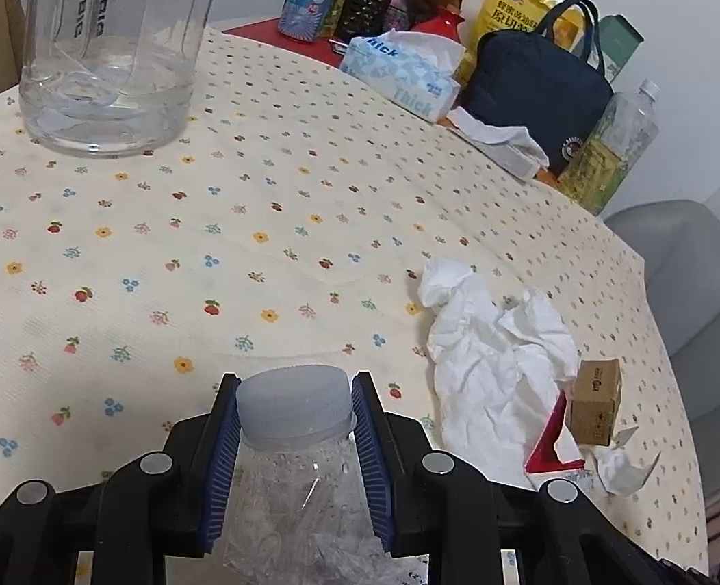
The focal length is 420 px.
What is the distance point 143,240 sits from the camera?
0.179 m

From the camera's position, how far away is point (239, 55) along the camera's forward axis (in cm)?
40.4

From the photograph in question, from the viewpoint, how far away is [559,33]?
0.604 m

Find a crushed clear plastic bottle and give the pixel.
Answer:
[315,547]

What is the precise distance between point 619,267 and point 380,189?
374 mm

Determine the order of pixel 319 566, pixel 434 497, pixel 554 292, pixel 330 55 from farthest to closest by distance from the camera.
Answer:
pixel 330 55
pixel 554 292
pixel 319 566
pixel 434 497

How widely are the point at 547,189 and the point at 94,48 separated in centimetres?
51.3

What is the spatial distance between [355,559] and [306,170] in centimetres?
24.2

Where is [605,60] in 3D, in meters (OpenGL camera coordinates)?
(0.556, 0.483, -0.697)

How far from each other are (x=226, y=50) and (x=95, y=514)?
0.475 meters

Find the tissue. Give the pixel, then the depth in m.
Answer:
(493,348), 0.206 m

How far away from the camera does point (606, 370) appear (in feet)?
0.709

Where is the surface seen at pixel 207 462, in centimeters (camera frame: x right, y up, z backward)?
(-3.0, -3.5, -7.7)

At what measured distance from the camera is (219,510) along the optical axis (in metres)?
0.074

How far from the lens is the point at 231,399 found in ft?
0.343

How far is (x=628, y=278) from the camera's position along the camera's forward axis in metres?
0.475

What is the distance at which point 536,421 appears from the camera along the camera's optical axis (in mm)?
203

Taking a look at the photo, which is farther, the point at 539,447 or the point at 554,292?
the point at 554,292

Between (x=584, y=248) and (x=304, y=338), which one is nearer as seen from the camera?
(x=304, y=338)
